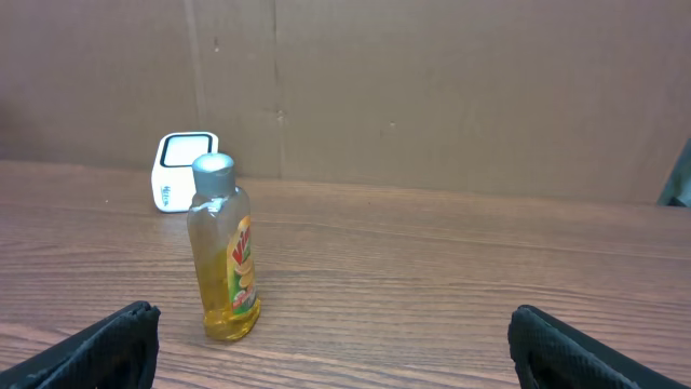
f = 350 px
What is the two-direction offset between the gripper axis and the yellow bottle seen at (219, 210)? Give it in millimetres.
left 96 mm, down 54 mm

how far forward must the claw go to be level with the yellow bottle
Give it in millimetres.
approx. 168 mm

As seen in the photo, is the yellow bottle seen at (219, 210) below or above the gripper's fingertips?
above

